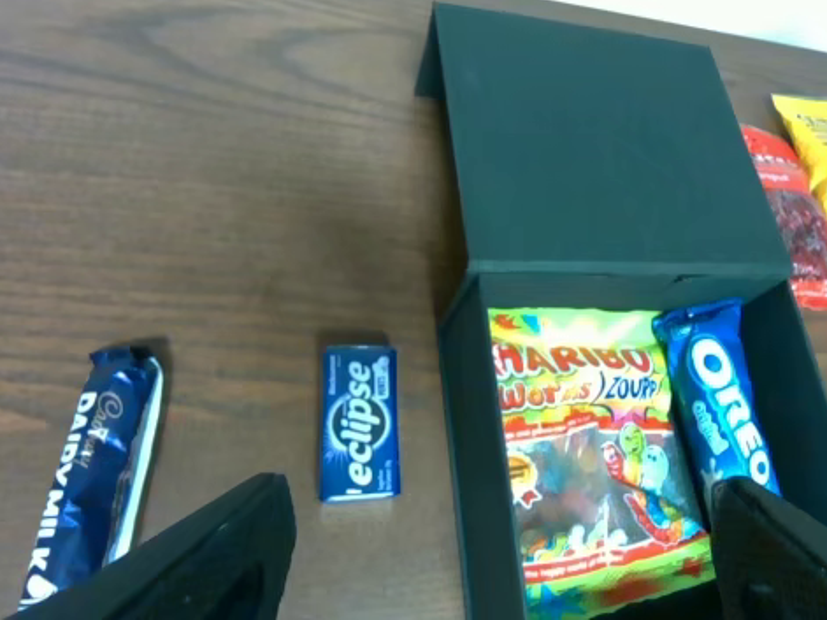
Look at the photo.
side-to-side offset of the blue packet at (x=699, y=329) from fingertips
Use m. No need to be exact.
It's 0.12 m to the right.
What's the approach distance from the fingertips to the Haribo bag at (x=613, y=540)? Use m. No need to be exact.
Roughly 0.13 m ahead of the tips.
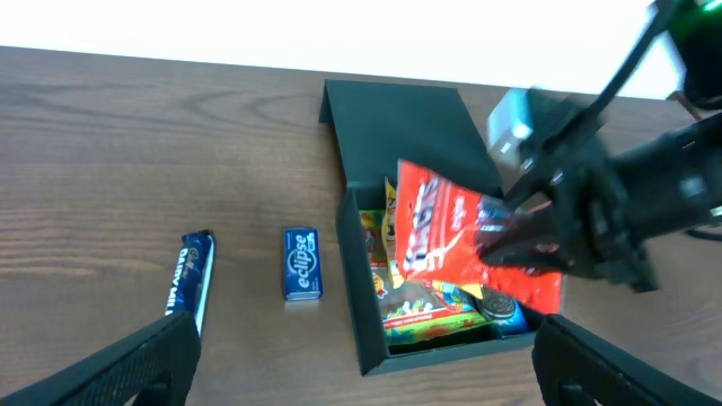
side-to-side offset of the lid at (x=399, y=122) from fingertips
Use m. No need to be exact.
It's 0.05 m to the right.
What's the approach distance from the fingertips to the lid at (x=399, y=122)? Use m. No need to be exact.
Roughly 0.40 m ahead of the tips.
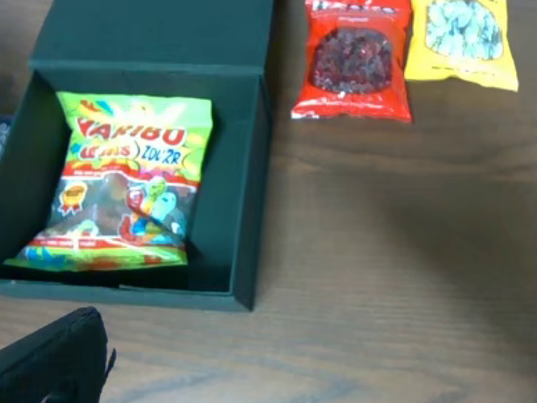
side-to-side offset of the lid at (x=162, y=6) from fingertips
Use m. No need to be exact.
It's 0.14 m to the left.
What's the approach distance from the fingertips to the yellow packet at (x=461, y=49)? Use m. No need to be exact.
Roughly 0.39 m ahead of the tips.
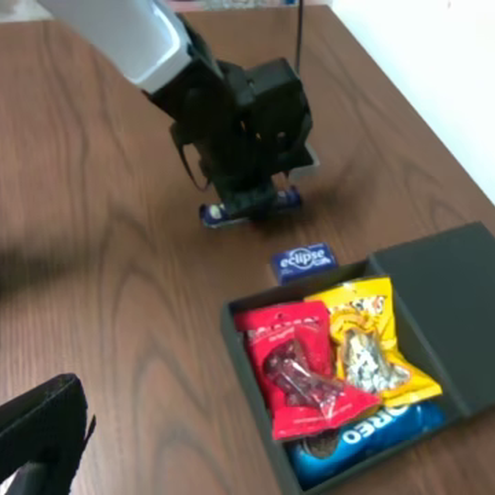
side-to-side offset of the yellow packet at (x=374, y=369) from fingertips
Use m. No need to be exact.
It's 0.08 m to the right.
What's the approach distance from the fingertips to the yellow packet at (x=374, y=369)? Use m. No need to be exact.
Roughly 0.30 m ahead of the tips.
